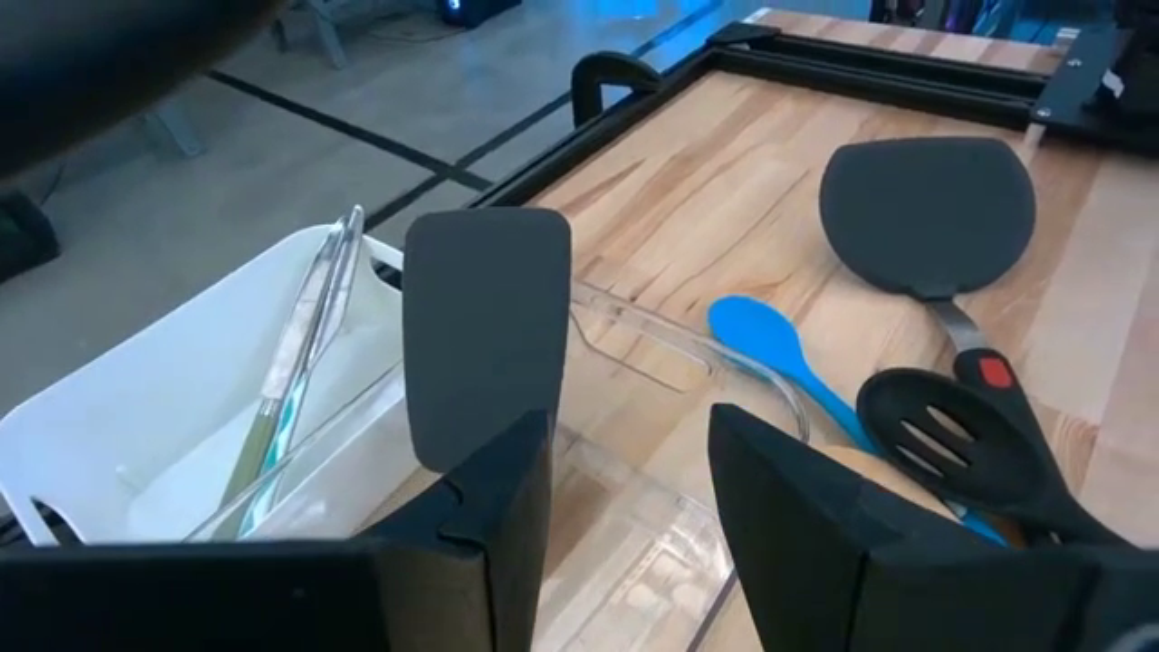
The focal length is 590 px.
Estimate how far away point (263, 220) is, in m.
2.203
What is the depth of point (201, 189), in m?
2.423
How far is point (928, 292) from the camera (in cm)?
36.7
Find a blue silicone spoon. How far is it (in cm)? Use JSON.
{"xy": [750, 326], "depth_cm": 35.2}
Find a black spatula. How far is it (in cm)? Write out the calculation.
Pixel: (489, 254)
Endpoints: (404, 340), (565, 340)
Size in pixels = 565 - 404 = 161 px
Real size: about 7.3 cm
Depth = focal length * real size / size in pixels = 590 * 7.3 / 161 = 26.8 cm
